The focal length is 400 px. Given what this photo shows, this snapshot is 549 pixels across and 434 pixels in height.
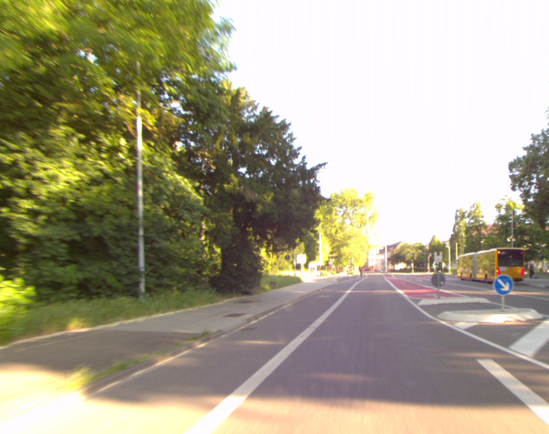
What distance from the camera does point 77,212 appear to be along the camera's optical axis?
580 inches

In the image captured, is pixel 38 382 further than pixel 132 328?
No

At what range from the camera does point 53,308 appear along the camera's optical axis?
12.5 meters

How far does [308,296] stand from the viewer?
23703 millimetres

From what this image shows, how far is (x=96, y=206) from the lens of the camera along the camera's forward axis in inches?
524

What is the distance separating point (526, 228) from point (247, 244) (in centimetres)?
6105

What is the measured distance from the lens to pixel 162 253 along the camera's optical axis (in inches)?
621

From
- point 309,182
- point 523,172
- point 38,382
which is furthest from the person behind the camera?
point 523,172

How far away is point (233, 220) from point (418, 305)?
372 inches

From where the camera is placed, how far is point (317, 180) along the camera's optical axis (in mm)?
22824

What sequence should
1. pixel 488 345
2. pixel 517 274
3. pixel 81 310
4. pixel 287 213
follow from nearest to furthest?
pixel 488 345 < pixel 81 310 < pixel 287 213 < pixel 517 274

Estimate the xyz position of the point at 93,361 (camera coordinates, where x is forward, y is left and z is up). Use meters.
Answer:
(7.95, 3.18, -2.67)

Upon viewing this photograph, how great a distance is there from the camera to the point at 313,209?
2403 centimetres

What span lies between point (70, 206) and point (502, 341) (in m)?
13.6

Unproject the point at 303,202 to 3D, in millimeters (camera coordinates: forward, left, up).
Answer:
(21710, -1759, 723)

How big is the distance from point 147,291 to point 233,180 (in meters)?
6.24

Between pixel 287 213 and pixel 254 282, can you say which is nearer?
pixel 287 213

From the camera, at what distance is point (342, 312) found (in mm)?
14854

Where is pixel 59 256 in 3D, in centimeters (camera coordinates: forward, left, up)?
(1260, 566, -120)

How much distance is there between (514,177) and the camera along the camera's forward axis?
29233 mm

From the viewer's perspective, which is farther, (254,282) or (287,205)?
(254,282)

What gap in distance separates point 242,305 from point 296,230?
15.0 ft

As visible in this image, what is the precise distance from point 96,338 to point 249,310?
6739 mm
